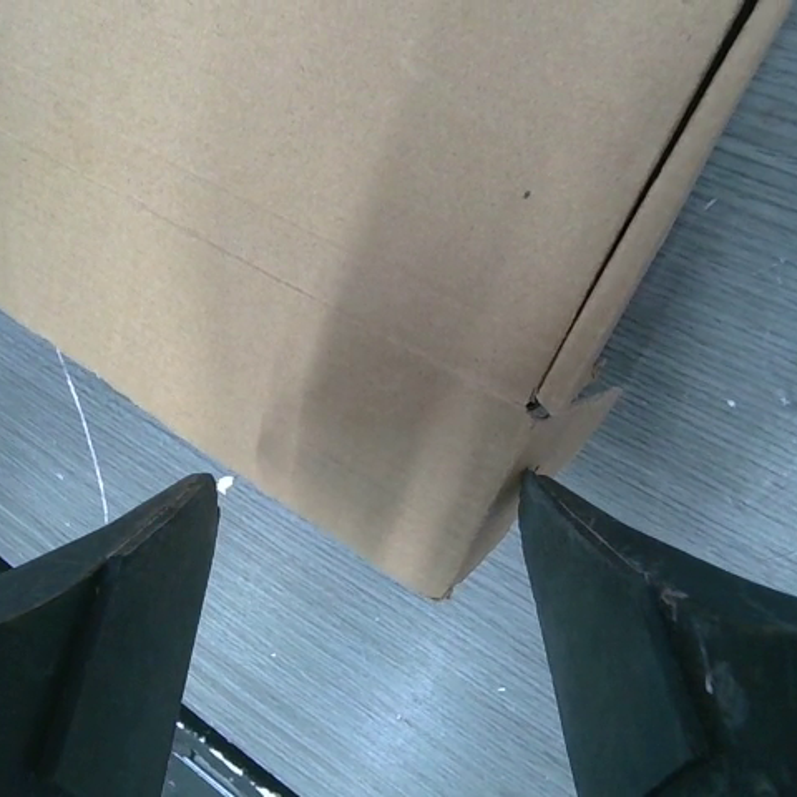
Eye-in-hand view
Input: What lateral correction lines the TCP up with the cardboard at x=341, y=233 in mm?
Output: left: 4 mm
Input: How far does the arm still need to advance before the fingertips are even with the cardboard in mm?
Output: 31 mm
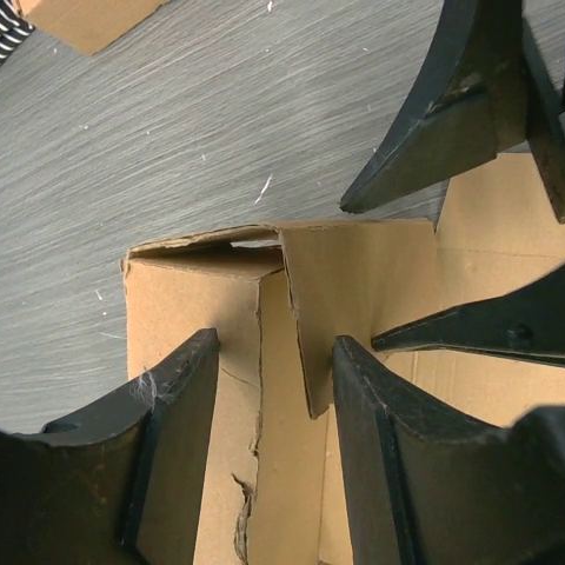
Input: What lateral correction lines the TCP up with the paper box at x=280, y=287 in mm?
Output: right: 3 mm
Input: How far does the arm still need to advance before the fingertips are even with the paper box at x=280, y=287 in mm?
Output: 8 mm
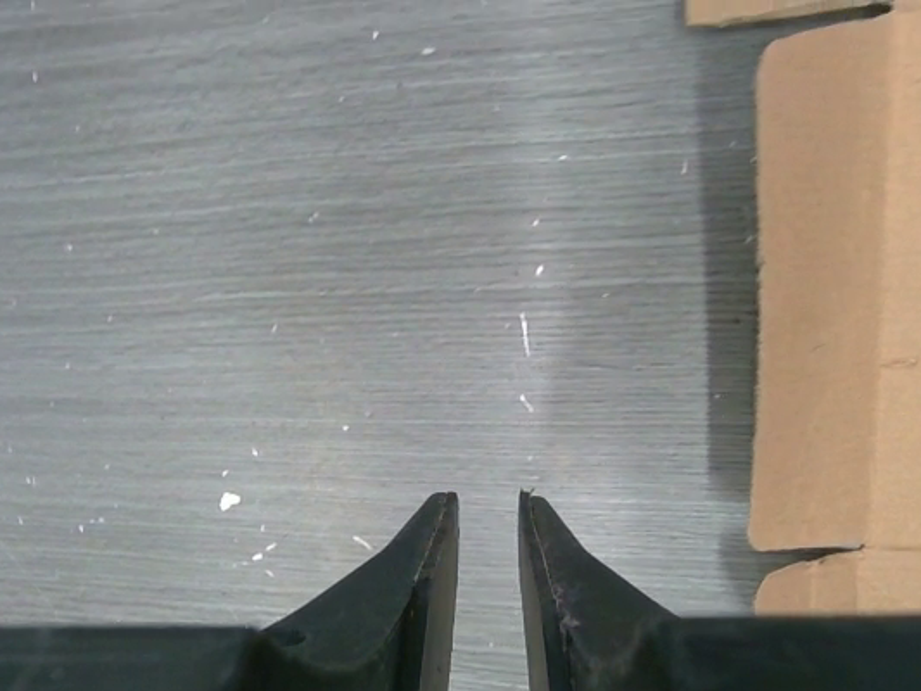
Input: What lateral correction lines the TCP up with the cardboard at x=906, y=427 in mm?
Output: right: 148 mm
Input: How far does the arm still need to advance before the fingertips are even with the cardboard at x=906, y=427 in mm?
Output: 69 mm
